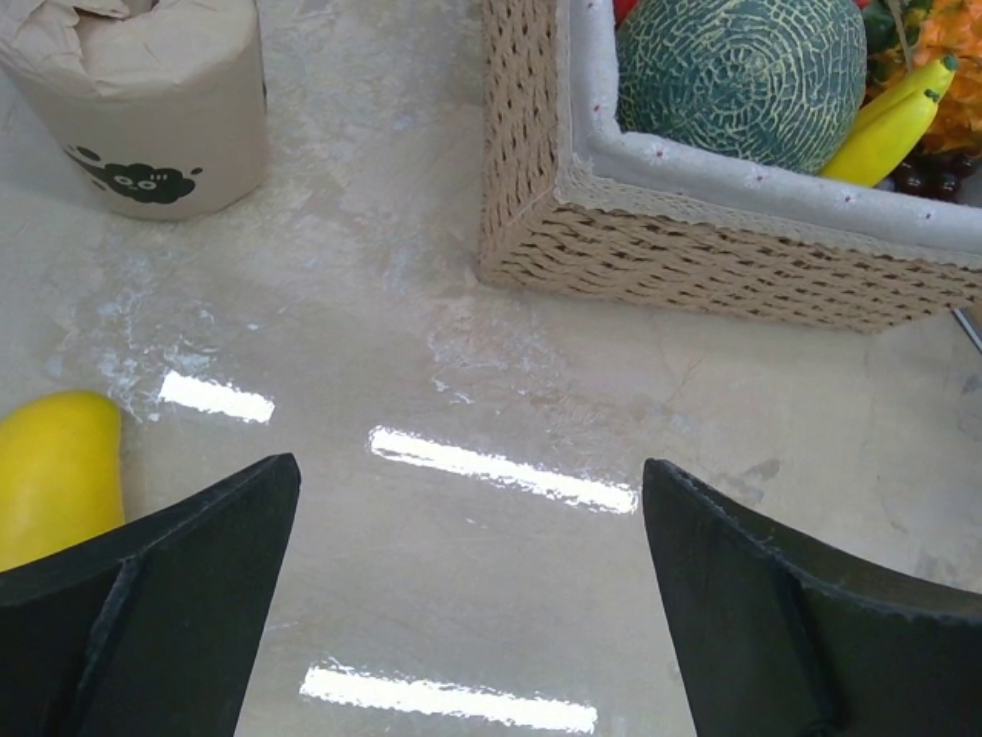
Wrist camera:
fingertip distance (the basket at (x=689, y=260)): 24.3 centimeters
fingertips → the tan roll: 21.9 centimeters
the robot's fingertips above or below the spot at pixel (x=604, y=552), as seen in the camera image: above
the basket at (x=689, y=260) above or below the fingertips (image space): above
